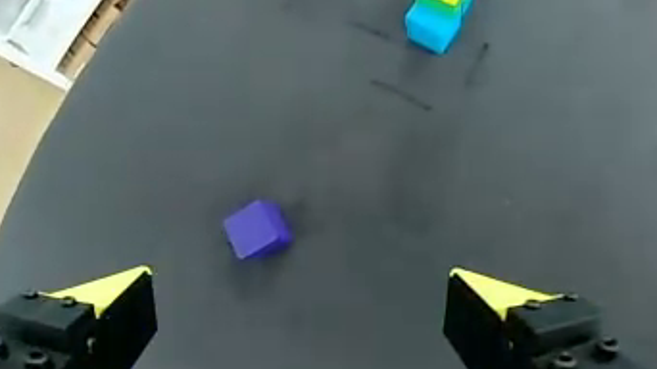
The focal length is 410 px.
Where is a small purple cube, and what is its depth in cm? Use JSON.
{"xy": [256, 229], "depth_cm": 25.5}
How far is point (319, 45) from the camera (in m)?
0.317
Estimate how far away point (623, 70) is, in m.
0.231
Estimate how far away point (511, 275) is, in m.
0.222
